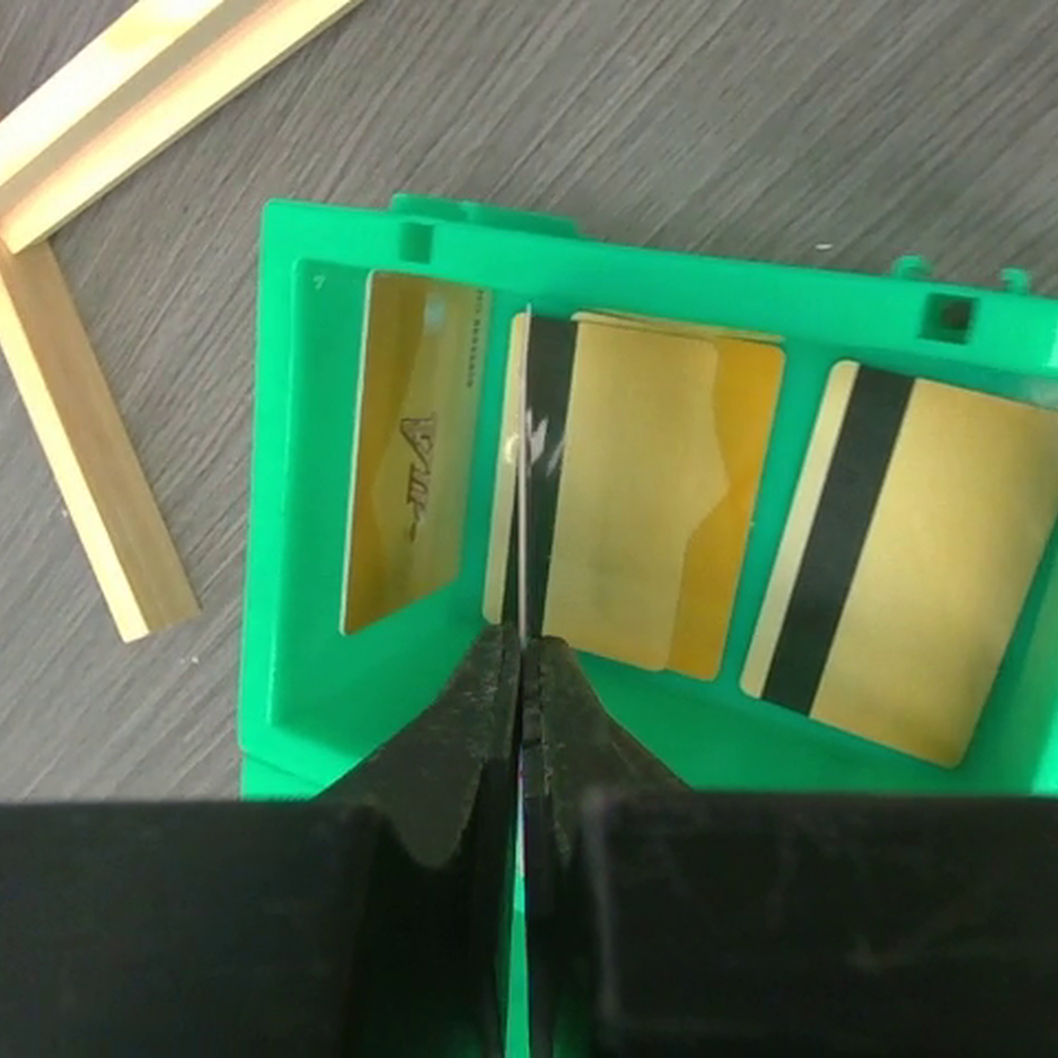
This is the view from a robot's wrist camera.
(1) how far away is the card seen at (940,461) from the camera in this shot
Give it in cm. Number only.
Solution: 20.8
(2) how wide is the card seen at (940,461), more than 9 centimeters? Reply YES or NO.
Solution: NO
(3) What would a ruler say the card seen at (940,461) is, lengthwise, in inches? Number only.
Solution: 3.3
